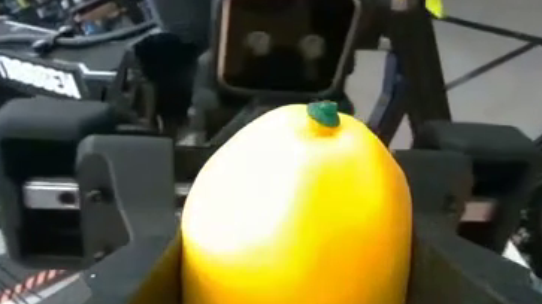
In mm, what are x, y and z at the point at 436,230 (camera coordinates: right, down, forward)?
(33, 16, 96)

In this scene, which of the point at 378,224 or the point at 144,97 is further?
the point at 144,97

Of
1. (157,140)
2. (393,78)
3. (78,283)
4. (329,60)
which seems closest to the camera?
(78,283)

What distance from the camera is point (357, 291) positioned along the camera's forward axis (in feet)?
0.288

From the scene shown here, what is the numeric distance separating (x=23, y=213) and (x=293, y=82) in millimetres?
104

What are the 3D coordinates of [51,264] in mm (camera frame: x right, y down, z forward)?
(-78, 40, 168)

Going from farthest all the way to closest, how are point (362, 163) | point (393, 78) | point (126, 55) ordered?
point (393, 78) > point (126, 55) > point (362, 163)

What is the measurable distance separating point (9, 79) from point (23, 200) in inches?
9.02

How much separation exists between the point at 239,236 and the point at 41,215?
107 millimetres

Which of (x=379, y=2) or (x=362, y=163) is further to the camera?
(x=379, y=2)

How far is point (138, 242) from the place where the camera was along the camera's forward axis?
0.088 metres

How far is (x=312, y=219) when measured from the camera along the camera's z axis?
8.6cm

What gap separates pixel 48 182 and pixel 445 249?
12.4 centimetres

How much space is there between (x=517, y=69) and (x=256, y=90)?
9.667 ft

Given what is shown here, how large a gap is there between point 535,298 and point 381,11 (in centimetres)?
11.6

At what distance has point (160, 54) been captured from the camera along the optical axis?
0.242 meters

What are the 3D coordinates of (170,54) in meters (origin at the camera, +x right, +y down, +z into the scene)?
(-0.051, -0.049, 0.244)

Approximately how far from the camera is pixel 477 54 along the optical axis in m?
3.050

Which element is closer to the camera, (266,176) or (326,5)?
(266,176)

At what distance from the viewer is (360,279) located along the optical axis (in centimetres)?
8.8

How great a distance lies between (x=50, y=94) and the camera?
0.324 metres

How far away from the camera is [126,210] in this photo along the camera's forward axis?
13.3cm

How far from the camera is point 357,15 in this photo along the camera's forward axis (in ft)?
0.525
